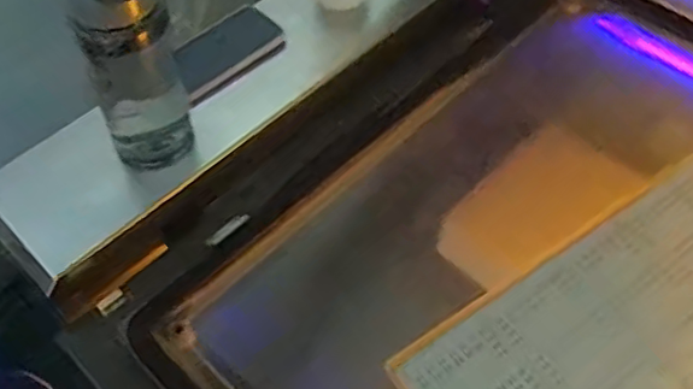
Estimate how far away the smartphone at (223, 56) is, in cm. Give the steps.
Edge pixels: (184, 87), (279, 25)
Actual size parallel to the image plane ≈ 13.4 cm
Apparent size = sqrt((279 - 184)^2 + (87 - 25)^2) = 113 px
Focal length ≈ 710 px
Depth = focal length * actual size / apparent size = 710 * 13.4 / 113 = 84.2 cm
